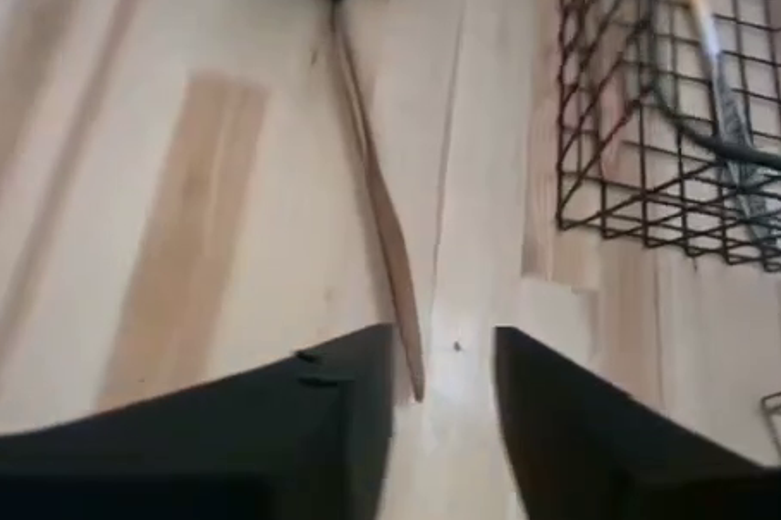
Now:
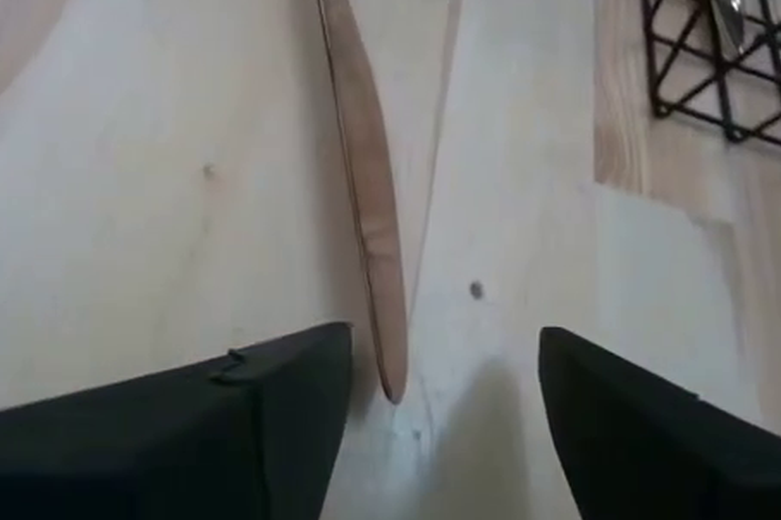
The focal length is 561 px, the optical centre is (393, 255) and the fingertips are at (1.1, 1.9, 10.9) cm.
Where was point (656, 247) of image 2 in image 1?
[552, 309]
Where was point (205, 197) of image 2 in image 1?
[326, 312]
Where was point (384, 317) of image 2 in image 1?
[413, 357]
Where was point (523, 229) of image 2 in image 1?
[481, 309]
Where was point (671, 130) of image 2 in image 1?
[568, 235]
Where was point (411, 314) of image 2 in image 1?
[428, 365]
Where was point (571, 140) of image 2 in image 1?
[509, 251]
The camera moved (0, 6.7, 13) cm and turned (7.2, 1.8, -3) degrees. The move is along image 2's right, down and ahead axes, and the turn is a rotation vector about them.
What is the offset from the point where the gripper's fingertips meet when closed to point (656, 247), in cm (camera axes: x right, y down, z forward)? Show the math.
Same point in image 1: (552, 309)
Lens distortion: small
Without the rotation = (552, 309) rotated by (-7.2, -1.8, 3) degrees = (531, 389)
Disparity in y = 389 - 247 = 142 px
Pixels from centre = 389 - 255 = 134 px
Depth = (focal length · move down - pixels from centre · move ahead) / disparity = (561 · 6.7 - 134 · 13) / 142 = (3758.7 - 1742) / 142 = 2016.7 / 142 = 14.2 cm
Right of the camera = (x - centre x) · depth / focal length = (656 - 393) · 14.2 / 561 = 6.7 cm
Down from the camera = (y - centre y) · depth / focal length = (247 - 255) · 14.2 / 561 = -0.2 cm
Offset = (right, down, depth) - fingertips = (6.7, -0.2, 14.2) - (1.1, 1.9, 10.9) = (5.6, -2.1, 3.3) cm
Would the fingertips close on that exact spot? no
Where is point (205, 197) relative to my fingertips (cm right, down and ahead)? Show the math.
Same point in image 1: (326, 312)
Lens distortion: small
Without the rotation = (326, 312) rotated by (-7.2, -1.8, 3) degrees = (302, 381)
Disparity in y = 381 - 197 = 184 px
Pixels from centre = 381 - 255 = 126 px
Depth = (focal length · move down - pixels from centre · move ahead) / disparity = (561 · 6.7 - 126 · 13) / 184 = (3758.7 - 1638) / 184 = 2120.7 / 184 = 11.5 cm
Right of the camera = (x - centre x) · depth / focal length = (205 - 393) · 11.5 / 561 = -3.9 cm
Down from the camera = (y - centre y) · depth / focal length = (197 - 255) · 11.5 / 561 = -1.2 cm
Offset = (right, down, depth) - fingertips = (-3.9, -1.2, 11.5) - (1.1, 1.9, 10.9) = (-5.0, -3.1, 0.6) cm
Would the fingertips close on that exact spot? no
